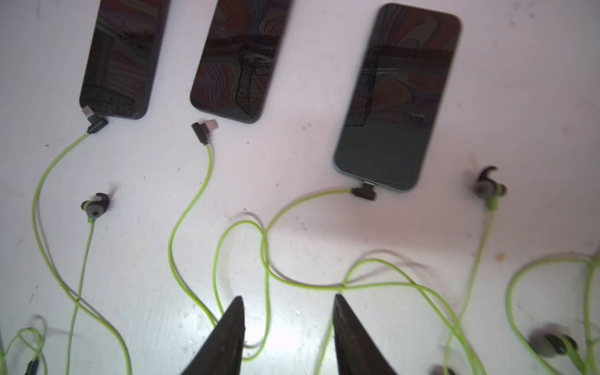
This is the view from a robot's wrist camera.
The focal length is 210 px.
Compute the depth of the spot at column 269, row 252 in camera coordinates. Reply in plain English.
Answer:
Maybe 7.3 inches.
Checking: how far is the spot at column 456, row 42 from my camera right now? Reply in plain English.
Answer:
The spot at column 456, row 42 sits about 7.2 inches away.
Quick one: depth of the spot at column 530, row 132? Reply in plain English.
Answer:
Somewhere near 6.9 inches.
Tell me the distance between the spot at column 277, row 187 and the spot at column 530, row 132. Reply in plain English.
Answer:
Looks like 8.5 inches.
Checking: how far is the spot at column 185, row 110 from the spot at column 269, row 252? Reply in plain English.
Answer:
It comes to 6.0 inches.
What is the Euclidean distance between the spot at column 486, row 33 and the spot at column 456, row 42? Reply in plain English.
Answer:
That's roughly 1.2 inches.
